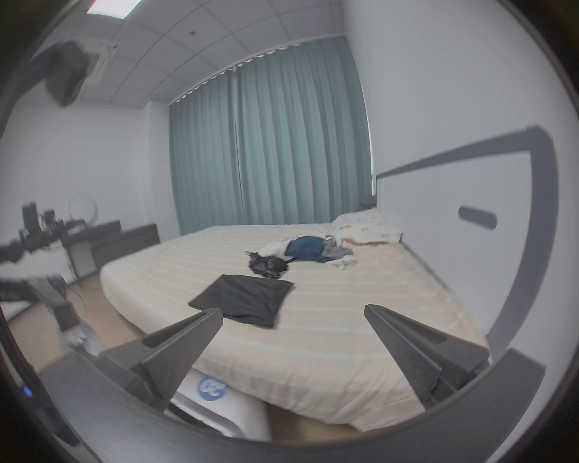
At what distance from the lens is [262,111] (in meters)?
1.745

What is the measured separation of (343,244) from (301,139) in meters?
1.477

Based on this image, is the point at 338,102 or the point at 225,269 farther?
the point at 338,102

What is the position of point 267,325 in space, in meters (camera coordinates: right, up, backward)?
(-0.060, -0.250, -0.383)

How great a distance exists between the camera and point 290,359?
28.6 centimetres

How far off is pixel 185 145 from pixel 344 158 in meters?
2.610

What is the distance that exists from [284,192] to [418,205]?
1.578m

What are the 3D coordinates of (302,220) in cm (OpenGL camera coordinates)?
(17.0, 14.8, -200.8)

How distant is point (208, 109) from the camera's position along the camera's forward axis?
6.349 feet

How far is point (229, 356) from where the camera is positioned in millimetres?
307

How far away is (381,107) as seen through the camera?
912 millimetres

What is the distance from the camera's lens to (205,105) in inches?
75.68

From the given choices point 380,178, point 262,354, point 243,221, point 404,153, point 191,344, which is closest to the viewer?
point 191,344

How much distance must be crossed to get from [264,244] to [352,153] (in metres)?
1.438

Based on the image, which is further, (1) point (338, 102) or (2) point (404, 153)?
(1) point (338, 102)

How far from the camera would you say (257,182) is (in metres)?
2.045

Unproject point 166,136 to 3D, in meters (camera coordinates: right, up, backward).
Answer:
(-2.380, 1.849, -2.223)

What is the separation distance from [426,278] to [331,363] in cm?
48.4

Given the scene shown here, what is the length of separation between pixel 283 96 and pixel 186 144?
1.850 m

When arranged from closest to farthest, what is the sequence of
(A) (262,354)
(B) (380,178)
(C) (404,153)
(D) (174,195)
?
1. (A) (262,354)
2. (C) (404,153)
3. (B) (380,178)
4. (D) (174,195)

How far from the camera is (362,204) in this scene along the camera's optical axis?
5.725ft

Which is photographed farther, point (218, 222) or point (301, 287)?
point (218, 222)

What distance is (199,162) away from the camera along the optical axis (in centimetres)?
221.8
